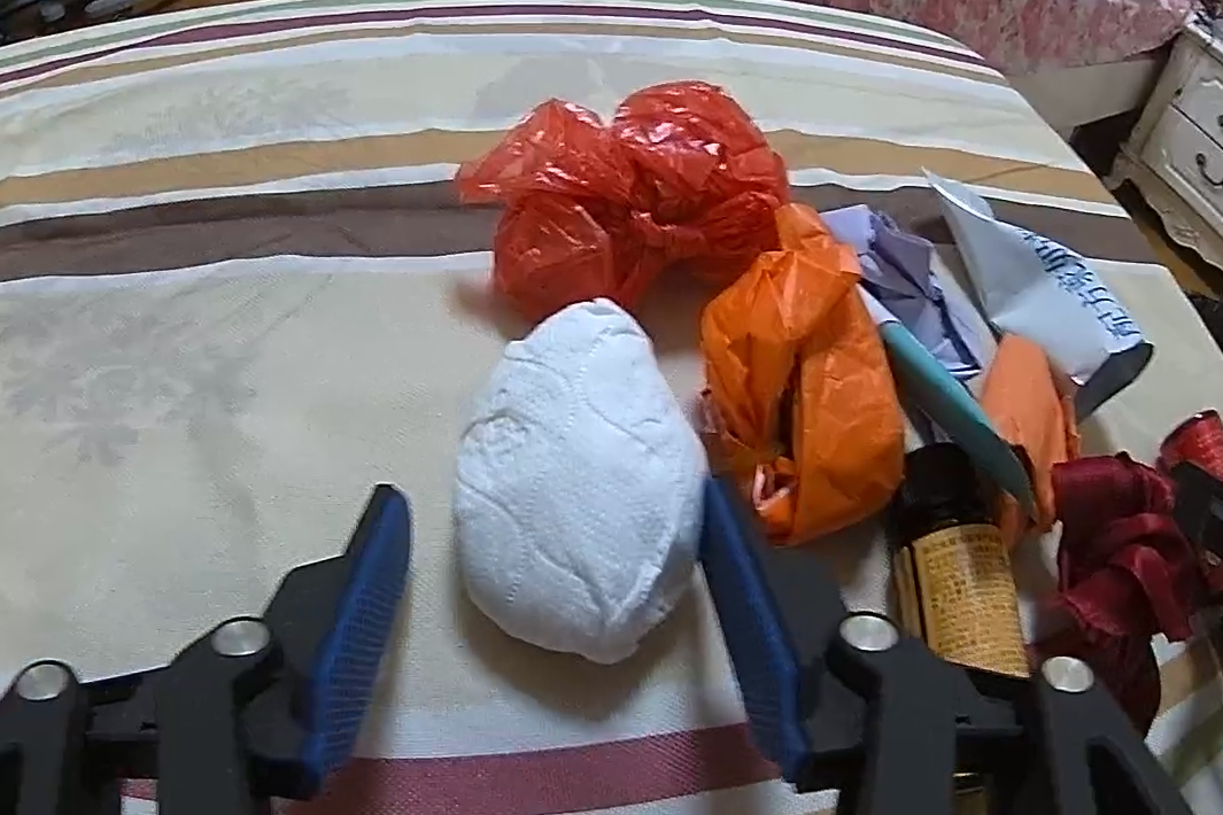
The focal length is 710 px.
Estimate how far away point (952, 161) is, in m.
0.236
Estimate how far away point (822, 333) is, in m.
0.127
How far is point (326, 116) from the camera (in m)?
0.223
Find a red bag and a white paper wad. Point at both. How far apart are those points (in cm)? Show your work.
Red bag: pixel (635, 210), depth ≈ 15.5 cm
White paper wad: pixel (575, 473), depth ≈ 10.6 cm
Difference across the image ≈ 5.0 cm
Depth difference = 15.5 − 10.6 = 4.9 cm
Total distance = √(difference across the image² + depth difference²) = √(5.0² + 4.9²) = 7.0 cm
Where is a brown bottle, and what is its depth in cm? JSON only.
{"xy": [962, 577], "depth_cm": 10.6}
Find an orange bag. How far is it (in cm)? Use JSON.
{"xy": [807, 394], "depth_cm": 12.0}
